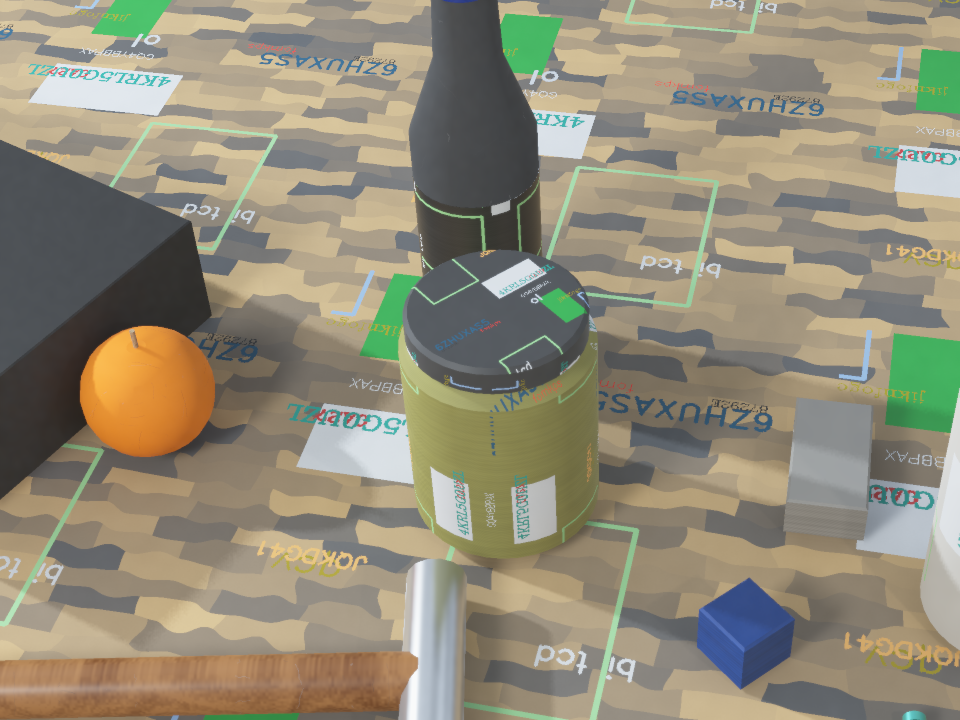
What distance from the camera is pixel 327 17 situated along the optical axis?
3.648ft

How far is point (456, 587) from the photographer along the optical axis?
72.6 cm

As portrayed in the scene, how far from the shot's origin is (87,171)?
1.00 m

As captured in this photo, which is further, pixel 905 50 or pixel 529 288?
pixel 905 50

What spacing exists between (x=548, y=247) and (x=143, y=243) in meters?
0.22

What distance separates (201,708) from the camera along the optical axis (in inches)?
27.44

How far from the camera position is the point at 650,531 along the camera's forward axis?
77.2cm

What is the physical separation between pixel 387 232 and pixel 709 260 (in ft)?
0.59

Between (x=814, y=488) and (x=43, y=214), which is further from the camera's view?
(x=43, y=214)

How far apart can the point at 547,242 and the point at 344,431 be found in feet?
0.58

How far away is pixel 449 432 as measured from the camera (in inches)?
27.93

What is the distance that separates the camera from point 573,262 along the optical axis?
0.92 metres

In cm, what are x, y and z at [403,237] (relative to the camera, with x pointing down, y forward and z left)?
(-6.9, 93.9, 4.3)

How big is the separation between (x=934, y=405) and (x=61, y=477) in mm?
430

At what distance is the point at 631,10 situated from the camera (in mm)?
1098

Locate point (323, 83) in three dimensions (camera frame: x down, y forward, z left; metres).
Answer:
(-0.175, 1.055, 0.099)
